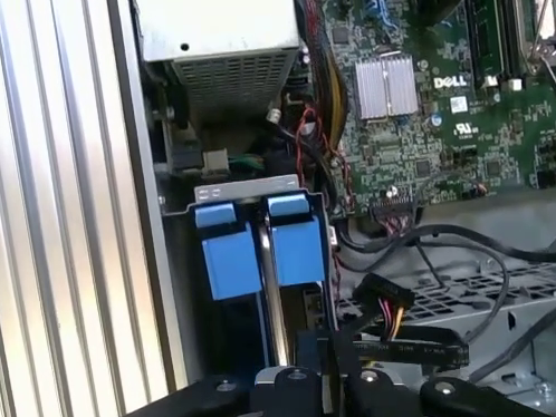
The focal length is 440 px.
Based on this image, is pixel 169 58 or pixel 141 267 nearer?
pixel 169 58

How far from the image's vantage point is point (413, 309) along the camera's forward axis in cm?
28.7

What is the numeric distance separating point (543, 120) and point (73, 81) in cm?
36.4

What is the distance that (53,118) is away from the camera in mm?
329

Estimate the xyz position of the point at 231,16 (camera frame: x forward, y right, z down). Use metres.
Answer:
(0.176, -0.018, -0.076)

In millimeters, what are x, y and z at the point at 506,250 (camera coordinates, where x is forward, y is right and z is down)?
(333, 176, 32)

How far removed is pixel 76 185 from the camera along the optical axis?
332 millimetres

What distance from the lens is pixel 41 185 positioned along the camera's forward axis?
1.079ft

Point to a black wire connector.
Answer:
(387, 293)

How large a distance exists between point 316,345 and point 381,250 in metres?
0.194

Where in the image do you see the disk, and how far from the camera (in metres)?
[293, 249], 0.190 metres

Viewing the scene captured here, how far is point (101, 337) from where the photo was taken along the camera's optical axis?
0.336m

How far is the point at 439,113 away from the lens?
1.098 ft

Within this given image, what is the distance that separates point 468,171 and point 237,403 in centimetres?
29.4

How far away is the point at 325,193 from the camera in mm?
279

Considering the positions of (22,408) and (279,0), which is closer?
(279,0)

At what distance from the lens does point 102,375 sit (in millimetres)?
337

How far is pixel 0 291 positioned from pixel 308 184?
24.1cm

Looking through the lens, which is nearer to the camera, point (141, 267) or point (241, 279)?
point (241, 279)
